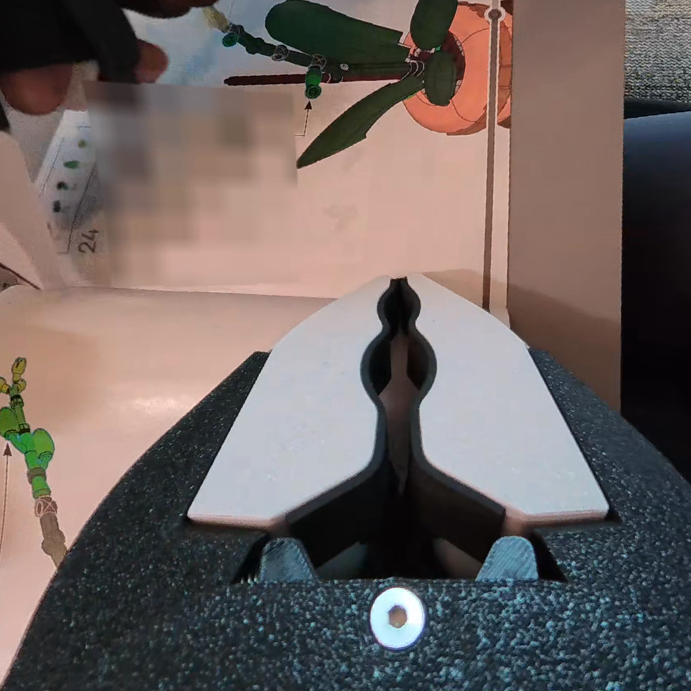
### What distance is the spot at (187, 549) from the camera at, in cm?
7 cm

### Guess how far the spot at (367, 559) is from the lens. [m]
0.13 m

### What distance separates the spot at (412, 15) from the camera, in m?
0.16 m

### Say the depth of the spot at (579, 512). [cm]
6 cm

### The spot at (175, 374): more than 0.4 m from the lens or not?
nope

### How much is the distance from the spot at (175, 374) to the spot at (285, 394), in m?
0.08 m

